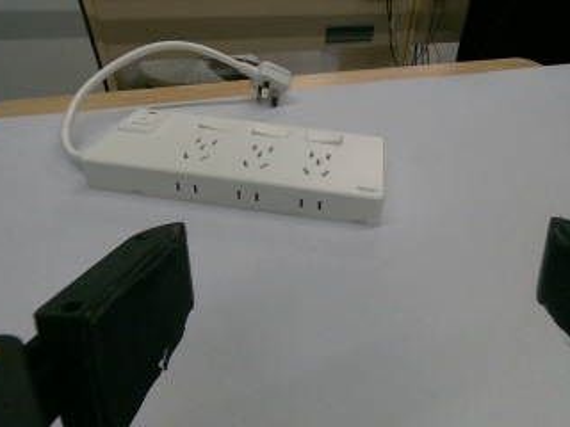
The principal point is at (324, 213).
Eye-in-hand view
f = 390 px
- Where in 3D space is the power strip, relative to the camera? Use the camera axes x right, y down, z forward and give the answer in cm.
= (-7.6, -3.8, 27.8)
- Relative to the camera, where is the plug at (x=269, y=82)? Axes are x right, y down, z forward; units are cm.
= (-5.6, -13.5, 39.6)
